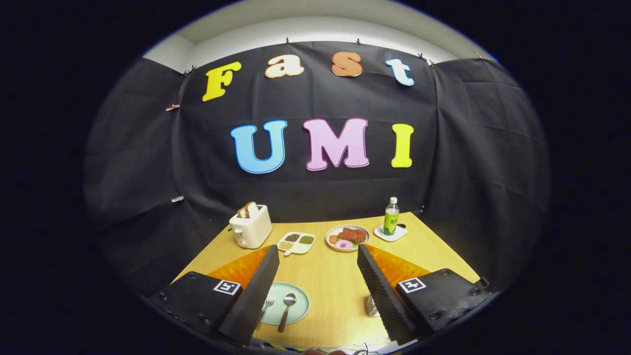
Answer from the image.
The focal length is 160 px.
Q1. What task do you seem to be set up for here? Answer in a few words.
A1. Handling breakfast items on a table

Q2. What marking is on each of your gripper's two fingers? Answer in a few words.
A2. Black-and-white square tag

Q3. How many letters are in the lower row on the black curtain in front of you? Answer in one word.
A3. Three

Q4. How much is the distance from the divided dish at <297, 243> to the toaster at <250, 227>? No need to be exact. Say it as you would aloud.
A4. Twenty-three centimetres

